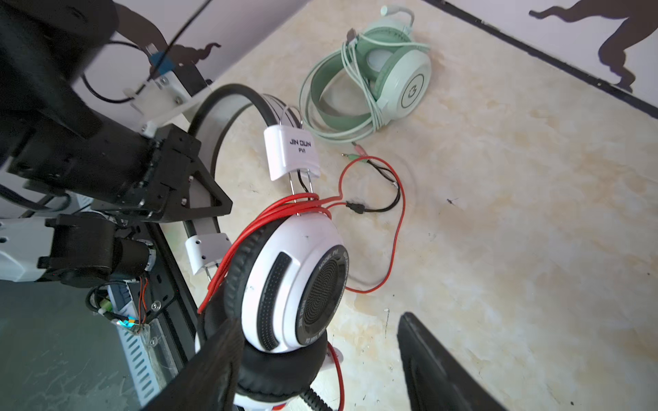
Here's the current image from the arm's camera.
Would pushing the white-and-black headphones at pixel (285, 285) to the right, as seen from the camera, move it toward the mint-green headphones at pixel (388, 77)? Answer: yes
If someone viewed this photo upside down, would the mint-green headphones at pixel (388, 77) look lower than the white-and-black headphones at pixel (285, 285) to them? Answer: yes
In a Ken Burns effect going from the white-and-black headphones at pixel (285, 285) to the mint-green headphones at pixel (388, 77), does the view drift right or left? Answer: right
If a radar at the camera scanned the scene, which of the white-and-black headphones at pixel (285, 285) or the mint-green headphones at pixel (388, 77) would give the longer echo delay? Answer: the mint-green headphones
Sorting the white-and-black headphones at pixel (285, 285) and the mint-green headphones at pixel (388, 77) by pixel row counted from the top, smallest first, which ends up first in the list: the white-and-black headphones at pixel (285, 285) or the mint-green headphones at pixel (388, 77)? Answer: the mint-green headphones
